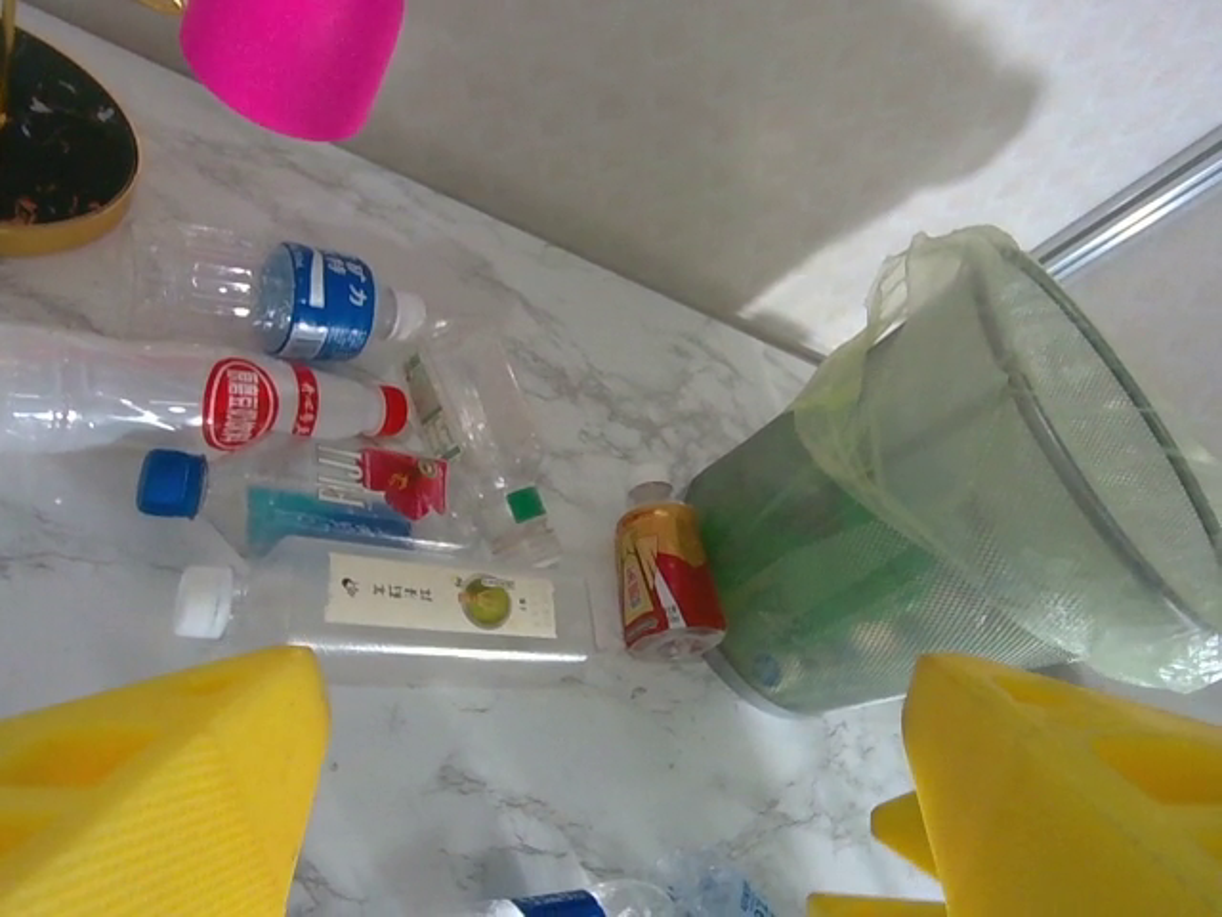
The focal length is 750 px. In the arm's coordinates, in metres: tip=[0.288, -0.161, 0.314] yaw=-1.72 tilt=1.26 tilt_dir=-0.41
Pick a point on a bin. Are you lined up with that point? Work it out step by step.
Bin: at (993, 497)
Going straight down, the gripper lands at: (132, 899)
Error right in the image ≈ 0.284 m
Error up in the image ≈ 0.177 m
Image right, in the arm's axes = (cos(yaw), sin(yaw)) = (cos(-1.72), sin(-1.72)) = (-0.149, -0.989)
Image up, in the arm's axes = (-sin(yaw), cos(yaw)) = (0.989, -0.149)
Move = error right · image right + error up · image up = 0.284 · (-0.149, -0.989) + 0.177 · (0.989, -0.149) = (0.133, -0.307) m
Target = tip + move = (0.288, -0.161) + (0.133, -0.307) = (0.421, -0.468) m
Length of the move = √(0.133² + (-0.307)²) = 0.335 m
Lined up (within 0.02 m)? 0.335 ≥ 0.02, so no
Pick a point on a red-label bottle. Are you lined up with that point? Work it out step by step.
Red-label bottle: at (231, 402)
Going straight down, the gripper lands at: (132, 899)
Error right in the image ≈ -0.038 m, ignoring height (the point only appears right of the landing spot because of the viewpoint)
Error up in the image ≈ 0.198 m
Image right, in the arm's axes = (cos(yaw), sin(yaw)) = (cos(-1.72), sin(-1.72)) = (-0.149, -0.989)
Image up, in the arm's axes = (-sin(yaw), cos(yaw)) = (0.989, -0.149)
Move = error right · image right + error up · image up = -0.038 · (-0.149, -0.989) + 0.198 · (0.989, -0.149) = (0.201, 0.008) m
Target = tip + move = (0.288, -0.161) + (0.201, 0.008) = (0.489, -0.153) m
Length of the move = √(0.201² + 0.008²) = 0.201 m
Lined up (within 0.02 m)? 0.201 ≥ 0.02, so no
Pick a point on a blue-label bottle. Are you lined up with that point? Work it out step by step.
Blue-label bottle: at (316, 295)
Going straight down, the gripper lands at: (132, 899)
Error right in the image ≈ -0.020 m, ignoring height (the point only appears right of the landing spot because of the viewpoint)
Error up in the image ≈ 0.277 m
Image right, in the arm's axes = (cos(yaw), sin(yaw)) = (cos(-1.72), sin(-1.72)) = (-0.149, -0.989)
Image up, in the arm's axes = (-sin(yaw), cos(yaw)) = (0.989, -0.149)
Move = error right · image right + error up · image up = -0.020 · (-0.149, -0.989) + 0.277 · (0.989, -0.149) = (0.277, -0.021) m
Target = tip + move = (0.288, -0.161) + (0.277, -0.021) = (0.565, -0.182) m
Length of the move = √(0.277² + (-0.021)²) = 0.278 m
Lined up (within 0.02 m)? 0.278 ≥ 0.02, so no
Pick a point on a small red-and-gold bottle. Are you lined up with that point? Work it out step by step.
Small red-and-gold bottle: at (669, 575)
Going straight down, the gripper lands at: (132, 899)
Error right in the image ≈ 0.235 m
Error up in the image ≈ 0.195 m
Image right, in the arm's axes = (cos(yaw), sin(yaw)) = (cos(-1.72), sin(-1.72)) = (-0.149, -0.989)
Image up, in the arm's axes = (-sin(yaw), cos(yaw)) = (0.989, -0.149)
Move = error right · image right + error up · image up = 0.235 · (-0.149, -0.989) + 0.195 · (0.989, -0.149) = (0.158, -0.261) m
Target = tip + move = (0.288, -0.161) + (0.158, -0.261) = (0.446, -0.422) m
Length of the move = √(0.158² + (-0.261)²) = 0.305 m
Lined up (within 0.02 m)? 0.305 ≥ 0.02, so no
